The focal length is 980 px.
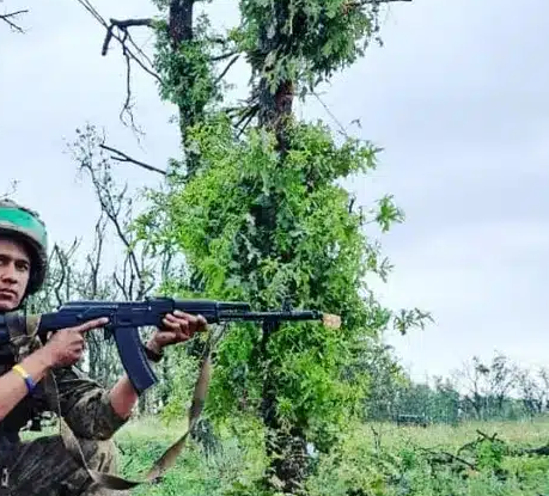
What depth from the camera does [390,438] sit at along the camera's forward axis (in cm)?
1015

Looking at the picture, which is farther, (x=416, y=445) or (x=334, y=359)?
(x=416, y=445)

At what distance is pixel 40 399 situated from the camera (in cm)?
468

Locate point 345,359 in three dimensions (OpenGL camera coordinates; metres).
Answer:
(0.54, -0.87, -7.77)

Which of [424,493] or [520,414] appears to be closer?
[424,493]

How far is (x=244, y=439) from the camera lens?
771cm

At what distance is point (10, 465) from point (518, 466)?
803 centimetres

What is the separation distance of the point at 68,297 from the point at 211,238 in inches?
864

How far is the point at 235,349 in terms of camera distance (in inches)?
300

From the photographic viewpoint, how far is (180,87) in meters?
12.7

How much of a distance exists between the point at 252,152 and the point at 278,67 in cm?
79

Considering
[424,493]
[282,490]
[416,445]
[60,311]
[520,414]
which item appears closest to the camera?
[60,311]

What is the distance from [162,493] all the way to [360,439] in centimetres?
323

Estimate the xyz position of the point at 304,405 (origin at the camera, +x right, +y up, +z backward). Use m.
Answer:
(0.23, -1.23, -7.66)

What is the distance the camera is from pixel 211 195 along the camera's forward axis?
790cm

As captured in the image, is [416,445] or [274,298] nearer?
[274,298]

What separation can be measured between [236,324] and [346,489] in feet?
4.97

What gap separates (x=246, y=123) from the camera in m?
8.56

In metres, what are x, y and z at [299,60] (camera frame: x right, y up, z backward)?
(0.20, 1.55, -8.23)

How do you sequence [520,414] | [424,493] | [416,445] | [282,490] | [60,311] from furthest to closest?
[520,414] → [416,445] → [424,493] → [282,490] → [60,311]

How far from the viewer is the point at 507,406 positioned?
26678 millimetres

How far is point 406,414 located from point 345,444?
1792 centimetres

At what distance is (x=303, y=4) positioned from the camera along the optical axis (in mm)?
8248
